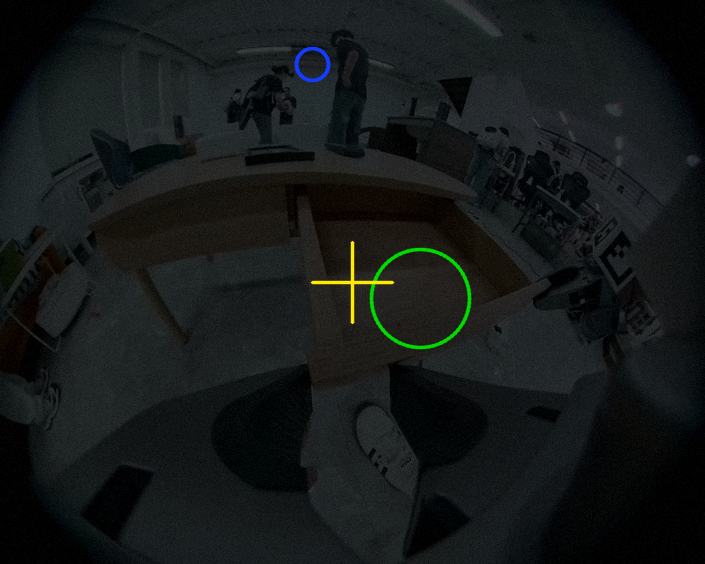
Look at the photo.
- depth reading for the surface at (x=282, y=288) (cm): 60.7
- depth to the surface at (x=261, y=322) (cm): 50.1
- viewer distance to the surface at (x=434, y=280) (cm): 19.2
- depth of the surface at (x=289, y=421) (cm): 6.6
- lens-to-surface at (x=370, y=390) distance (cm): 41.5
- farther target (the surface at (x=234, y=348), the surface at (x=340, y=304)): surface at (x=234, y=348)
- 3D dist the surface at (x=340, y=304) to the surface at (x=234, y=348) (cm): 47.2
